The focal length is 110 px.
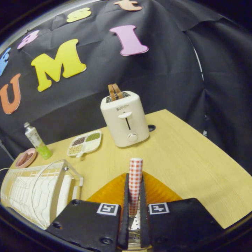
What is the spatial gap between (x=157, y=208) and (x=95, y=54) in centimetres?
68.8

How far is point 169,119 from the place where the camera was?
1.484 feet

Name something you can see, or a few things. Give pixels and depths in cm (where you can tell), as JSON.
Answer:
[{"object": "pink bowl", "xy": [26, 157]}, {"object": "white wire dish rack", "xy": [37, 192]}, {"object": "orange plate", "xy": [109, 193], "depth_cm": 9.0}, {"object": "wooden table", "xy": [187, 164], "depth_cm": 21.9}, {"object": "spoon", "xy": [135, 167], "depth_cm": 11.1}, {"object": "green bottle", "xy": [37, 141]}]

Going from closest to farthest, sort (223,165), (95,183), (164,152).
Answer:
(223,165) < (95,183) < (164,152)

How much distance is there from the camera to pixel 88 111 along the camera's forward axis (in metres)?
0.59

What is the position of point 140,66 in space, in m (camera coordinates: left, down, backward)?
(-0.072, -0.367, -0.520)

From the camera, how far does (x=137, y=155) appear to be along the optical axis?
312 millimetres

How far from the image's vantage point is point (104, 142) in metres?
0.43

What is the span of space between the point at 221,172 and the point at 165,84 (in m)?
0.57

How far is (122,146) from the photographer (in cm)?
33.9

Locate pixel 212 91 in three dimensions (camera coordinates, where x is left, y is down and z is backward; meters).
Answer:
(-0.537, -0.261, -0.522)

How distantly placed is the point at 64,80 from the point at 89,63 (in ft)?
0.56

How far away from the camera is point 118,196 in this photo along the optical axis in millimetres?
84

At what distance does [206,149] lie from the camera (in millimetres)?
235

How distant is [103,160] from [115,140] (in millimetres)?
82

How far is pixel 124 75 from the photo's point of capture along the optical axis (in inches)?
21.06

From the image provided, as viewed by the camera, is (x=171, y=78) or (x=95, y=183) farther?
(x=171, y=78)

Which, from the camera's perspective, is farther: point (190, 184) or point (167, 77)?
point (167, 77)
